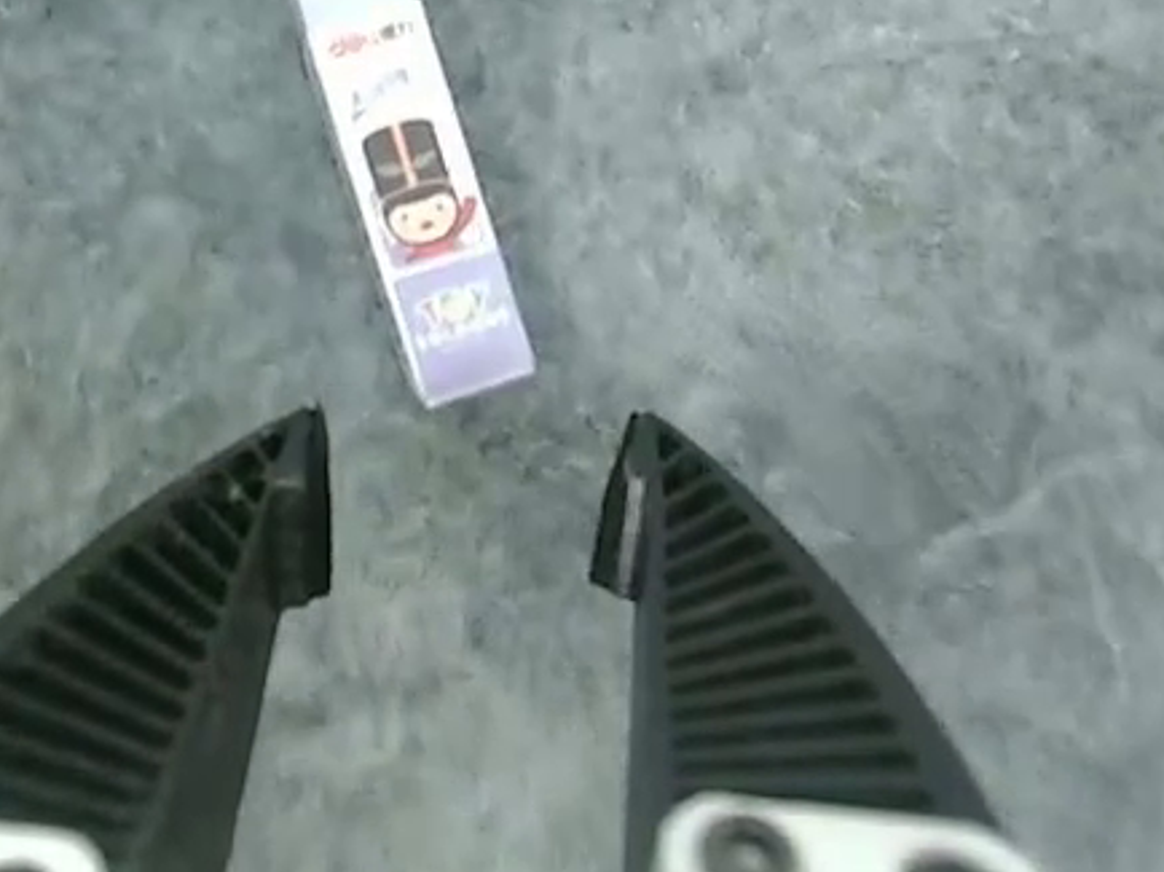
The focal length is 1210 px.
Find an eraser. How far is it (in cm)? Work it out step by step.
Pixel: (371, 57)
Endpoints: (353, 192), (468, 155)
Size in pixels = √((468 − 353)² + (192 − 155)²) = 121 px
True size ≈ 1.7 cm
Distance from the camera = focal length × true size ÷ size in pixels = 1210 × 1.7 ÷ 121 = 17.0 cm
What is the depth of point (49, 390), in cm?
17.3
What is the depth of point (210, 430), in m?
0.17
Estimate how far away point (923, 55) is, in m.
0.19
